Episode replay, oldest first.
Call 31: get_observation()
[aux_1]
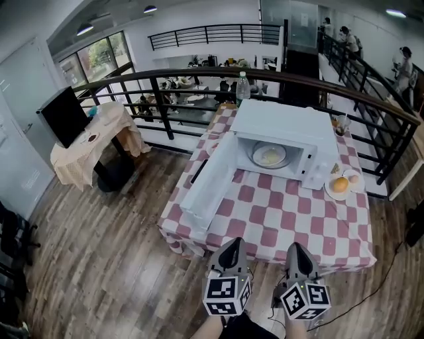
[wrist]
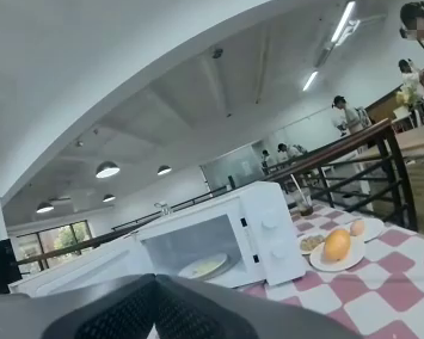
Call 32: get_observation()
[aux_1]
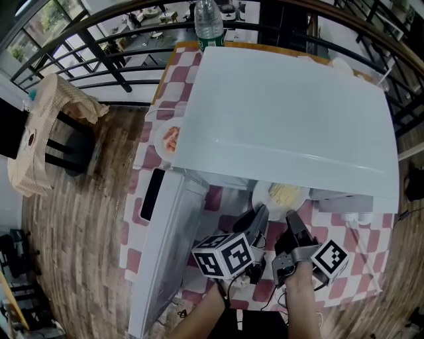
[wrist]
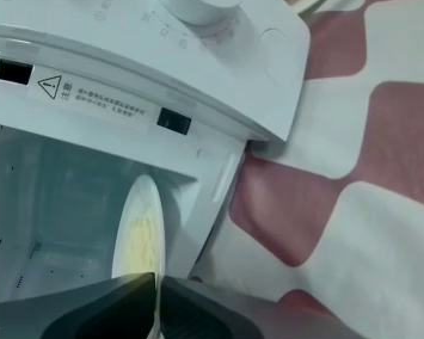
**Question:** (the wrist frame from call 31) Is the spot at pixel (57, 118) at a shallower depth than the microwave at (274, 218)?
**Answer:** No.

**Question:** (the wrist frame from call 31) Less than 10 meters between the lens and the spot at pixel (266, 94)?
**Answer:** Yes.

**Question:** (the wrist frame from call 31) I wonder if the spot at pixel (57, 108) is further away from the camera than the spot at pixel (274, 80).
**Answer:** No.

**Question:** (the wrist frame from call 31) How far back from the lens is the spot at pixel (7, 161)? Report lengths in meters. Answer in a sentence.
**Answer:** It's roughly 1.60 meters from the lens.

